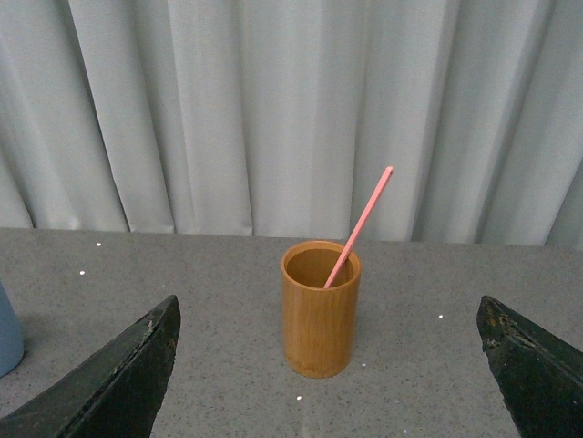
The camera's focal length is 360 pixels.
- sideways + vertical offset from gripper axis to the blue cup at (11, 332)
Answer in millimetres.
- It's 319 millimetres left and 233 millimetres down in the gripper's frame.
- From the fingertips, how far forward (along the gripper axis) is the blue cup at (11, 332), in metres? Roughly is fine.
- 0.21 metres forward.
